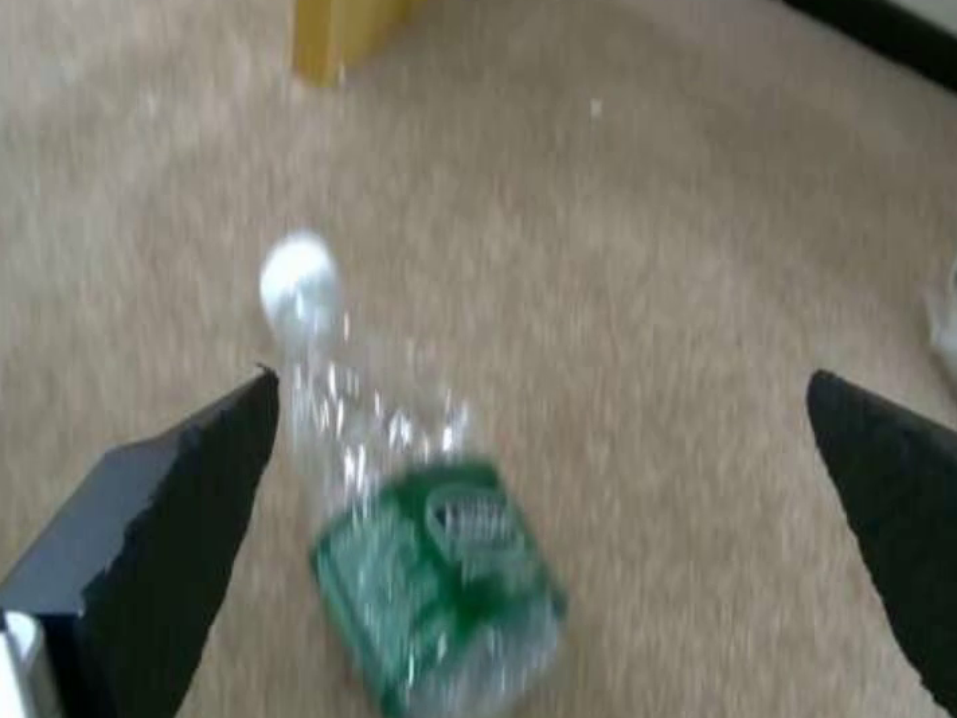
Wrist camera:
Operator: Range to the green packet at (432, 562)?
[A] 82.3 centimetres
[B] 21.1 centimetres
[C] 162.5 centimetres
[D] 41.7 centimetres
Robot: [B]
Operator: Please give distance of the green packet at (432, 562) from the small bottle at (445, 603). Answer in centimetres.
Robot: 1.1 centimetres
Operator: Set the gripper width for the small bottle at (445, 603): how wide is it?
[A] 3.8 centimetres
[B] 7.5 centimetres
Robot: [B]
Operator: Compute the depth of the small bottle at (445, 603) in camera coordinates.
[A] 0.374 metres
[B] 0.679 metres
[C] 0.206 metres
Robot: [C]
